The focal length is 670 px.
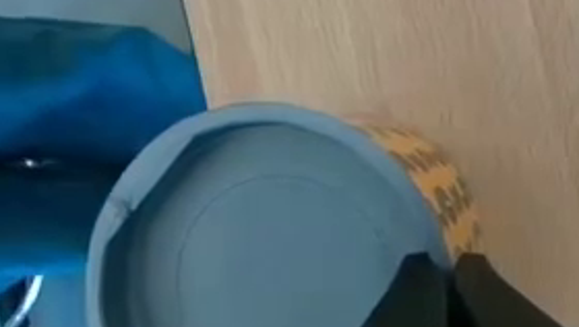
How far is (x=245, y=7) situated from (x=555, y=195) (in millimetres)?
92

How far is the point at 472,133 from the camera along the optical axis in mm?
150

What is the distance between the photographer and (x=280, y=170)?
0.392 ft

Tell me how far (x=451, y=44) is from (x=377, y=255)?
0.062 metres

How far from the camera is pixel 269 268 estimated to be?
0.122 m

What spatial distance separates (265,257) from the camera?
0.401ft

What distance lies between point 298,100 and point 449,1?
45mm

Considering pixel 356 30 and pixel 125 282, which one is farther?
pixel 356 30

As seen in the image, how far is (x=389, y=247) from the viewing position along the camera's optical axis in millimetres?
112

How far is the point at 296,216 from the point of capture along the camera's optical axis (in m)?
0.119

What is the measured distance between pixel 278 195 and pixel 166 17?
118.0 centimetres

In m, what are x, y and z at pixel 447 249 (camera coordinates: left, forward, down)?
(-0.024, 0.099, 0.013)

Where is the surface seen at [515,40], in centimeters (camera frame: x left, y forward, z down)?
(-5.1, 14.5, -2.8)

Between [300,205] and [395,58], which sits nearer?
[300,205]

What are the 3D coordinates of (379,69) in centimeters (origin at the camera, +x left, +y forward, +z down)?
(-2.2, 16.1, -2.3)

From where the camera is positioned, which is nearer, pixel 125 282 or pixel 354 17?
pixel 125 282

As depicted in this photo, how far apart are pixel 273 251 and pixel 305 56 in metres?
0.065

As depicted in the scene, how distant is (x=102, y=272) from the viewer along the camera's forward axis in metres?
0.127

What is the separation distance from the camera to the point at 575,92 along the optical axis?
139 millimetres

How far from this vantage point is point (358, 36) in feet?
0.535
